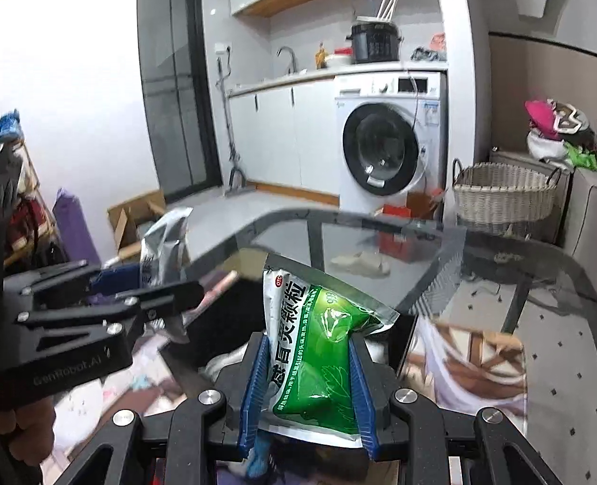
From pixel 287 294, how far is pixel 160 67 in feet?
8.036

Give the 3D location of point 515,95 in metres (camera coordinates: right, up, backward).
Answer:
(1.209, 0.881, -1.161)

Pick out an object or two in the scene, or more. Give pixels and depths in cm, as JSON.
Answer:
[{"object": "box", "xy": [217, 331], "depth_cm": 26.0}]

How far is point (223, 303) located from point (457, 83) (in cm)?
132.8

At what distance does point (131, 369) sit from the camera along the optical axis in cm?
27.4

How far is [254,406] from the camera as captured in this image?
0.083m

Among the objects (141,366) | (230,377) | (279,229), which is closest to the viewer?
(230,377)

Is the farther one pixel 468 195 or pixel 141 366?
pixel 468 195

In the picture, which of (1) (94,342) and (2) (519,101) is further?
(2) (519,101)

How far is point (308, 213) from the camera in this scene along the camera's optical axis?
0.666 metres

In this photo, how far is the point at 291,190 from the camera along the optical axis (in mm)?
2175

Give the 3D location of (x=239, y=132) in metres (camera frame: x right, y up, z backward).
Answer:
(-0.503, 0.935, -2.324)

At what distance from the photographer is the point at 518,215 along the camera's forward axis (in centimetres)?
86.6

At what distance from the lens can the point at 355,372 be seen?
0.310ft

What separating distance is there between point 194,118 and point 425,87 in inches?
71.20

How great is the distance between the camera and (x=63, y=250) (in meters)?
1.012

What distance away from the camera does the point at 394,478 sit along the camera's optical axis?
0.153 m

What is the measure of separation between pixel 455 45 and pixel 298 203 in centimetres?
146.5
